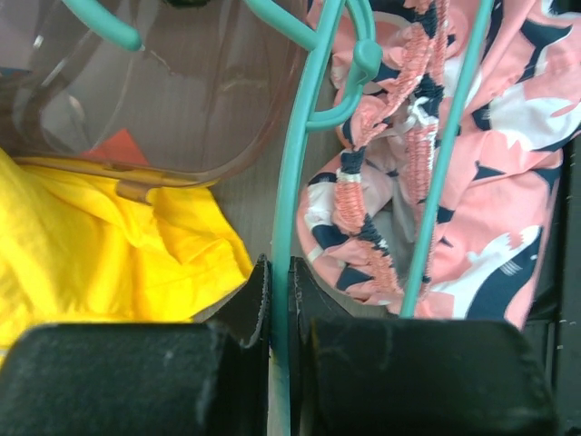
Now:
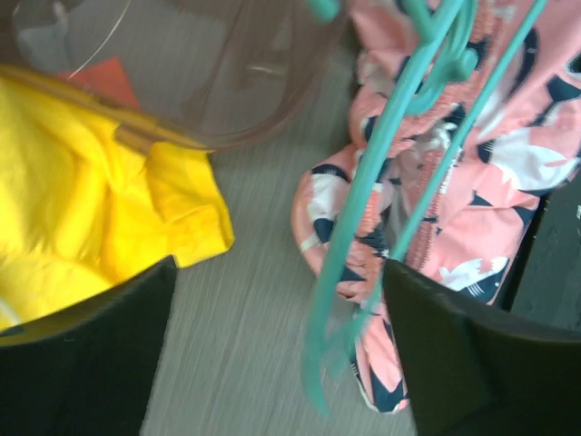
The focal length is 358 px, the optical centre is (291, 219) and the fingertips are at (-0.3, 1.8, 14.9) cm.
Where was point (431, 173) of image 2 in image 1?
[417, 152]
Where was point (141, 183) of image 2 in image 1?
[153, 231]
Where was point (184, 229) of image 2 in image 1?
[205, 268]
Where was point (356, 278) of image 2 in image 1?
[365, 278]
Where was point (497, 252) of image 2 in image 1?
[526, 222]
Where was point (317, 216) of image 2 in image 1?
[314, 224]
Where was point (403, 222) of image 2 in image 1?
[406, 211]
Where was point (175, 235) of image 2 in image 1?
[197, 275]
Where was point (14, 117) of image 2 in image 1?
[28, 194]
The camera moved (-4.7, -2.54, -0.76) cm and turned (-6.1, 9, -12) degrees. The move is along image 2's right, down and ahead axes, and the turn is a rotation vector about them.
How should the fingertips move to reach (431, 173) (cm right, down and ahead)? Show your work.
Same point in image 1: (417, 152)
Lens distortion: small
Without the rotation = (417, 152) rotated by (6.1, -9, 12) degrees = (374, 137)
Parallax in x = 374 - 431 = -57 px
Pixels from centre = 374 - 291 = 83 px
Depth = (focal length * move right - pixels from centre * move ahead) / parallax = (358 * (-4.7) - 83 * (-0.76)) / (-57) = (-1682.6 - (-63.08)) / (-57) = -1619.52 / (-57) = 28.4 cm
Right of the camera = (x - centre x) * depth / focal length = (431 - 291) * 28.4 / 358 = 11.1 cm
Down from the camera = (y - centre y) * depth / focal length = (173 - 219) * 28.4 / 358 = -3.6 cm
Offset = (right, down, depth) - fingertips = (11.1, -3.6, 28.4) - (-0.3, 1.8, 14.9) = (11.4, -5.4, 13.5) cm
Between the fingers? no
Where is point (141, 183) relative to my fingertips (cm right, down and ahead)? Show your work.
Same point in image 1: (153, 231)
Lens distortion: small
Without the rotation = (153, 231) rotated by (6.1, -9, 12) degrees = (88, 155)
Parallax in x = 88 - 141 = -53 px
Pixels from centre = 88 - 291 = -203 px
Depth = (focal length * move right - pixels from centre * move ahead) / parallax = (358 * (-4.7) - (-203) * (-0.76)) / (-53) = (-1682.6 - 154.28) / (-53) = -1836.88 / (-53) = 34.7 cm
Right of the camera ~ -14.7 cm
Down from the camera ~ -3.6 cm
Offset = (right, down, depth) - fingertips = (-14.7, -3.6, 34.7) - (-0.3, 1.8, 14.9) = (-14.4, -5.4, 19.8) cm
Between the fingers? no
